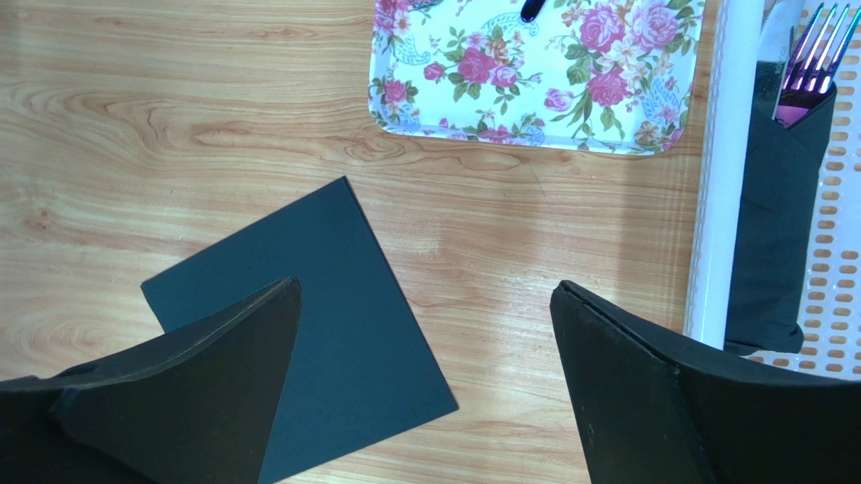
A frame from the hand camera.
<question>Moving forward 100 mm along where it's aimed, does the hand stay short of the purple fork at pixel (808, 70)? Write 1 for yes and 0 for no.</question>
<answer>1</answer>
<question>What's the z-distance of the rolled black napkin at pixel (779, 231) from the camera, in millimeters?</question>
<answer>279</answer>
<question>Relative to the gripper, how far over to the left or right is the rolled black napkin at pixel (779, 231), in millimeters? Positive means left.</question>
<answer>-231</answer>
<question>I need to center on the purple fork at pixel (808, 70). Shift left or right?</question>
<answer>right</answer>
